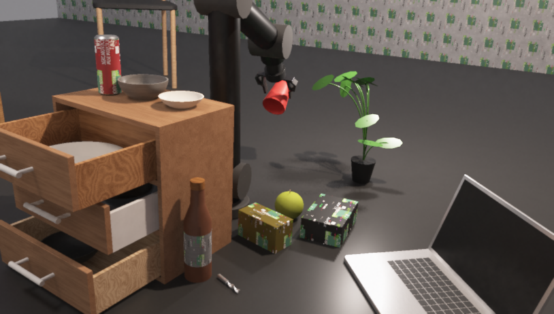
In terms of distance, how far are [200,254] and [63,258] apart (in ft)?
0.89

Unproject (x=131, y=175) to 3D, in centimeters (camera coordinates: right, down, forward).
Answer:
(-27.6, 3.5, 91.5)

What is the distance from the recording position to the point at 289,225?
1193 millimetres

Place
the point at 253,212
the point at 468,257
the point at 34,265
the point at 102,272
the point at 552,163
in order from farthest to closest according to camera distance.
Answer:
the point at 552,163, the point at 253,212, the point at 468,257, the point at 34,265, the point at 102,272

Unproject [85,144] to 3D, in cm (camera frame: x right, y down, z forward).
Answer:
(-42.9, -2.7, 107.8)

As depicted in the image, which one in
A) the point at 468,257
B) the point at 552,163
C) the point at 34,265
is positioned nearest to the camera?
the point at 34,265

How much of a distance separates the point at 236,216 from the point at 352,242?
323mm

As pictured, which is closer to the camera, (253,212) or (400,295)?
(400,295)

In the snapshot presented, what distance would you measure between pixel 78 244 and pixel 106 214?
1.012ft

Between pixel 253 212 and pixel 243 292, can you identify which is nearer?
pixel 243 292

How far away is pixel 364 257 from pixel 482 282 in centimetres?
26.7

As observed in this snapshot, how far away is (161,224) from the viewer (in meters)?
0.99

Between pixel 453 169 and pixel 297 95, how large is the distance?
1187 mm

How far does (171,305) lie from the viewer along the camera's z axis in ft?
3.21

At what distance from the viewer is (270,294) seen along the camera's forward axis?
1.03 m

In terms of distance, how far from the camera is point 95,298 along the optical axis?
2.980 feet

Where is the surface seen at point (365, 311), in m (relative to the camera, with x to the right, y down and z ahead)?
(0.182, 0.318, 0.992)

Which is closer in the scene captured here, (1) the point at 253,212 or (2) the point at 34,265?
(2) the point at 34,265

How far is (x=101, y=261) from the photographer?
1.09m

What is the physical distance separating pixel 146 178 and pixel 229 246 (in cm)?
34.0

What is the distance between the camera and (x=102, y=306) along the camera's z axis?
0.93 m

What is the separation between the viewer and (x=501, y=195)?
1587 millimetres

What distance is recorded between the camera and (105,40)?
1076 mm
